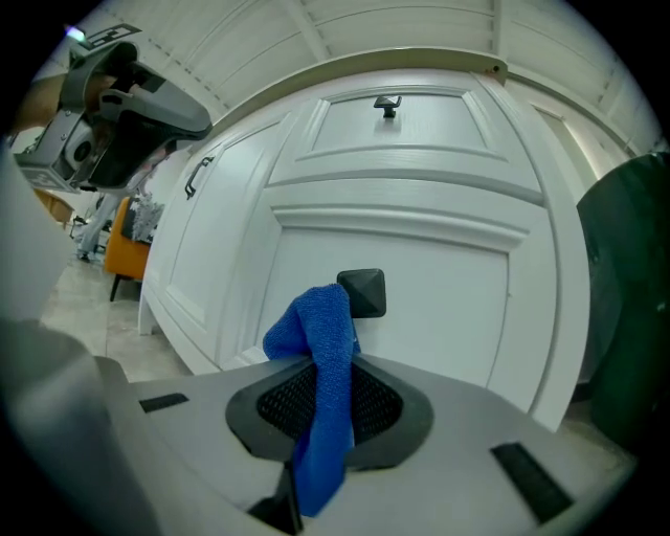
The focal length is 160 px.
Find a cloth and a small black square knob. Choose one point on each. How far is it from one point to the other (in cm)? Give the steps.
Cloth: at (319, 351), depth: about 8.7 cm
Small black square knob: at (363, 292), depth: about 9.4 cm
Gap in the image plane: about 4.3 cm
Depth gap = 9.4 - 8.7 = 0.7 cm
Total distance = sqrt(gap in the image plane^2 + depth gap^2) = sqrt(4.3^2 + 0.7^2) = 4.4 cm
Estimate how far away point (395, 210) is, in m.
0.11
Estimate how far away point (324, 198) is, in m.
0.13
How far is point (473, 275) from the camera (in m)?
0.09
